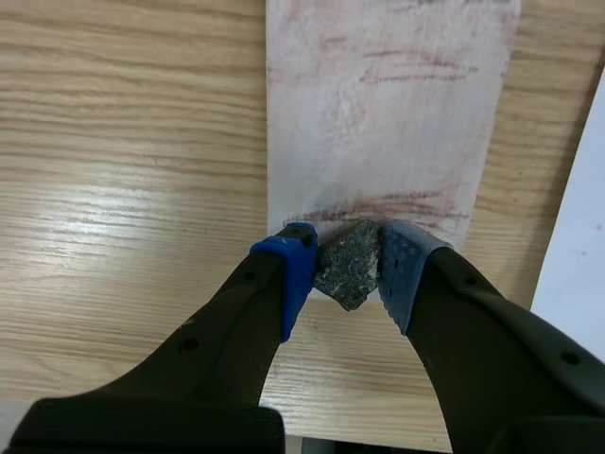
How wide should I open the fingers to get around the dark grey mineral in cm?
around 2.1 centimeters
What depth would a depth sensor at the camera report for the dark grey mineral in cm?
around 12.8 centimeters
